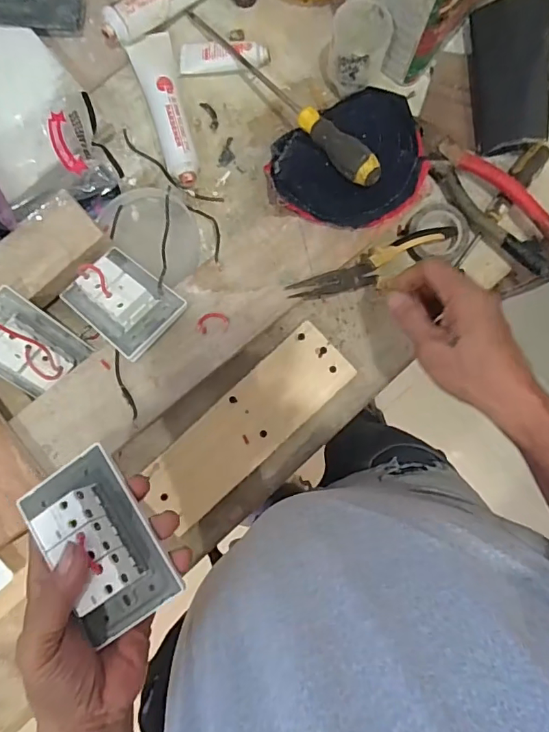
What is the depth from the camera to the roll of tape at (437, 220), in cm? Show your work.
Opposite edges: (404, 229), (470, 229)
Actual size across the line of sight ≈ 7.1 cm
Size in the image = 470 - 404 = 66 px
Focal length ≈ 500 px
Distance = focal length · actual size / size in the image = 500 · 7.1 / 66 = 53.8 cm
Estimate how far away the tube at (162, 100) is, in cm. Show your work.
Opposite edges: (145, 37), (194, 184)
Actual size across the line of sight ≈ 16.7 cm
Size in the image = √((194 - 145)² + (184 - 37)²) = 155 px
Distance = focal length · actual size / size in the image = 500 · 16.7 / 155 = 53.9 cm
